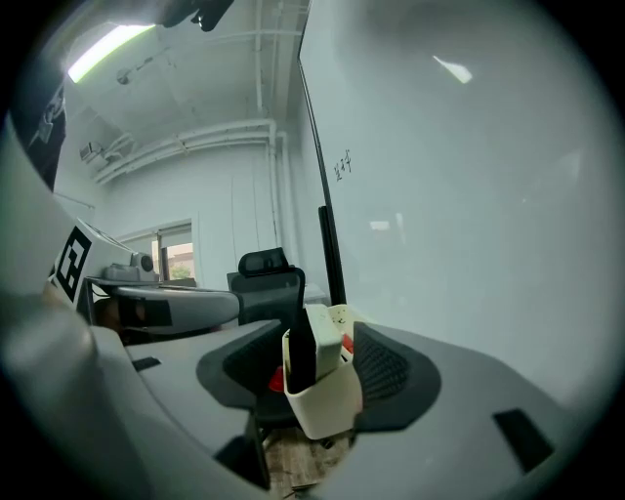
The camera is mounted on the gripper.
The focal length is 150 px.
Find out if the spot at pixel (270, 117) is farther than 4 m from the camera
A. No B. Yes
A
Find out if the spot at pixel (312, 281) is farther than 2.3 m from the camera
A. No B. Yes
A
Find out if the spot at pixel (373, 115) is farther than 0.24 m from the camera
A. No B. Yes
A
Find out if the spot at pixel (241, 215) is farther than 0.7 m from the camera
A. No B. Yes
B
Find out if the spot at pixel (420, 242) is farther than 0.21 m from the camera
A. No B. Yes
A
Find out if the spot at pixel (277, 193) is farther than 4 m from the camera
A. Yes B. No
B
